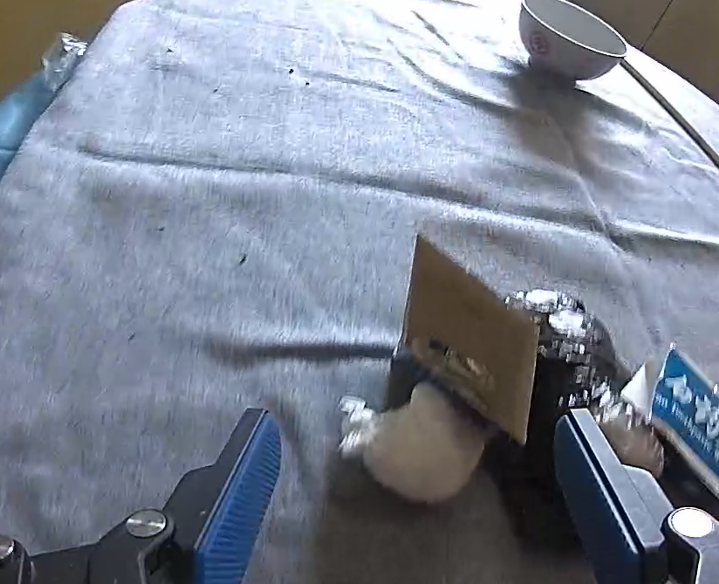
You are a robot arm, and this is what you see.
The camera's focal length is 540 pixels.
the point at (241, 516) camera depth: 9.3 cm
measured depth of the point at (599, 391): 20.6 cm
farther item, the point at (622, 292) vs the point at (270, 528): the point at (622, 292)
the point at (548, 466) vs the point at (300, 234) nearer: the point at (548, 466)
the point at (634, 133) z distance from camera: 44.2 cm
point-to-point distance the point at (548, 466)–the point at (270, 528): 11.7 cm
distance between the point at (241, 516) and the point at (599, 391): 16.6 cm
